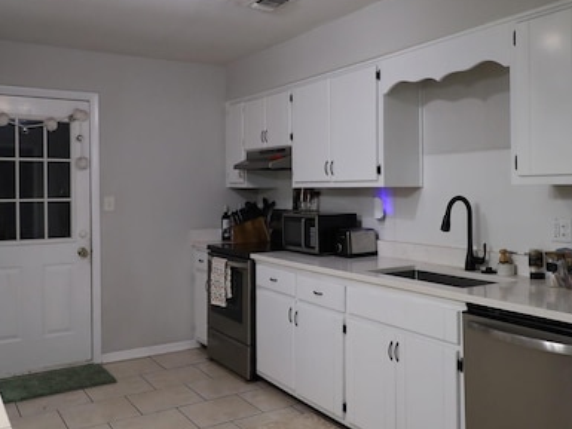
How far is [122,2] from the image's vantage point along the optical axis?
3.52m

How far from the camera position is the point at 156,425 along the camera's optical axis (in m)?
3.54

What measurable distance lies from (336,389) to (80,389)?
196 cm

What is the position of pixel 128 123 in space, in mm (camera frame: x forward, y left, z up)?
(4914, 1300, 757)

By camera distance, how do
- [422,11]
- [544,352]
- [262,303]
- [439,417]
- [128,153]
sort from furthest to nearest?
[128,153] > [262,303] > [422,11] > [439,417] > [544,352]

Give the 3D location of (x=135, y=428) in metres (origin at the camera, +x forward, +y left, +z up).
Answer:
(3.51, 0.87, -1.25)

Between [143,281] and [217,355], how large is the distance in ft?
3.13

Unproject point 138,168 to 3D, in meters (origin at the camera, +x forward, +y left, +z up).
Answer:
(4.96, 1.23, 0.39)

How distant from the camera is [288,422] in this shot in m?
3.47

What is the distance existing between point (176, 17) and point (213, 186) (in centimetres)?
183

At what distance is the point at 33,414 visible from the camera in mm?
3774

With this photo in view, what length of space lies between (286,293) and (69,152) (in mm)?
2225

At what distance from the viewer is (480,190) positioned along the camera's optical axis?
3.13 metres

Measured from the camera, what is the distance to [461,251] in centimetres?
326

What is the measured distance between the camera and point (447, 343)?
2.53 meters

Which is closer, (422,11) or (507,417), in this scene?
(507,417)

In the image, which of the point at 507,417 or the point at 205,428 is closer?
the point at 507,417

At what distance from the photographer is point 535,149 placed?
97.2 inches

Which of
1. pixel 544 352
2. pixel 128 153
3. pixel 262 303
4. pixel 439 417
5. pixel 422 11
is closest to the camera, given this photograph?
pixel 544 352

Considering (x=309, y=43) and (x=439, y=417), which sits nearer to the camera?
(x=439, y=417)

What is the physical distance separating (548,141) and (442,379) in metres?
1.15

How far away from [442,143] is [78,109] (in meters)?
2.95

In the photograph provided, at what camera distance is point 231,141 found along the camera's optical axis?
17.1ft
